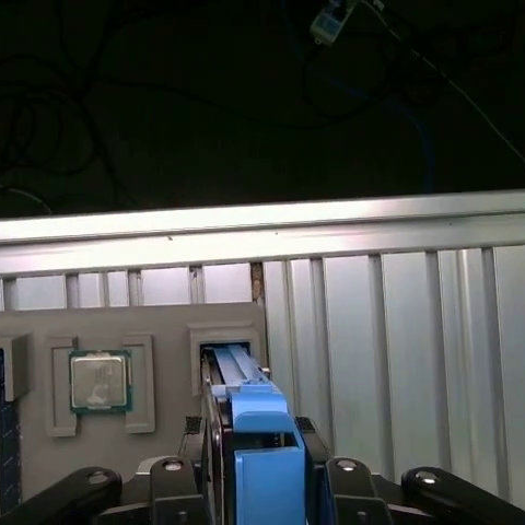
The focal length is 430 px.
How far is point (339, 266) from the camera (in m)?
0.287
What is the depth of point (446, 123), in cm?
115.6
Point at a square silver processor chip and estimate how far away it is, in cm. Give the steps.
Pixel: (97, 372)
Edge pixels: (98, 352), (98, 410)
Size in the image = 410 - 352 = 58 px
True size ≈ 3.5 cm
Distance from the camera = focal length * true size / size in the image = 430 * 3.5 / 58 = 25.9 cm
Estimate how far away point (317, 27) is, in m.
1.125
